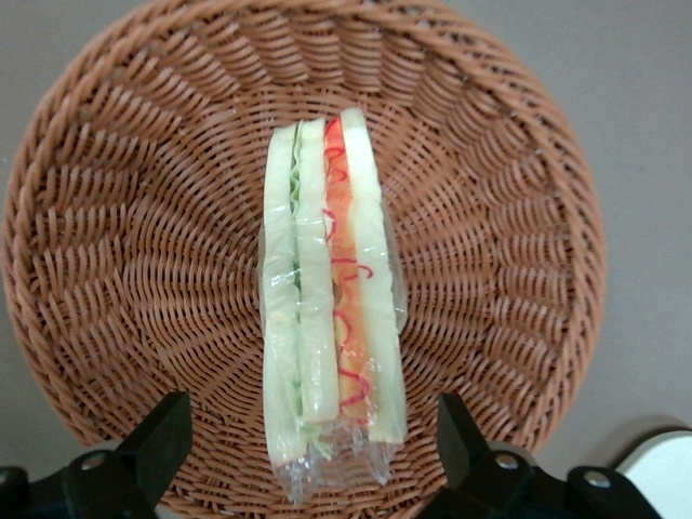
the basket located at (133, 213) sideways distance from gripper ... 111 millimeters to the left
the basket along-axis distance ahead of gripper ... 90 millimeters
vertical end effector jog to the basket in wrist frame ... 68 millimeters up
